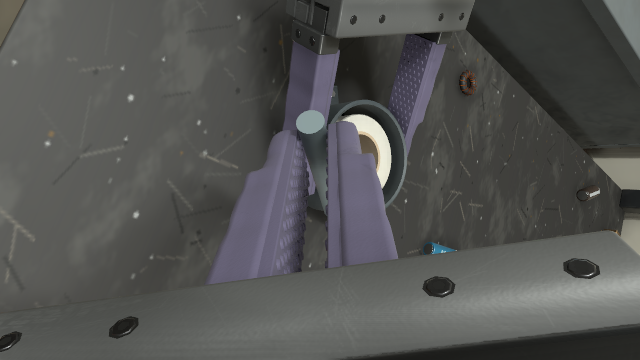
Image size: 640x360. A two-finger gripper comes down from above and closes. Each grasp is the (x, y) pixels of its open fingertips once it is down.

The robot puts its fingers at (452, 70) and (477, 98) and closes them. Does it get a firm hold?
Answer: Yes

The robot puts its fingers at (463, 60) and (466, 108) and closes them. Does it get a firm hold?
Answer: No

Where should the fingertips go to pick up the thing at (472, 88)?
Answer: [[455, 96], [474, 71]]

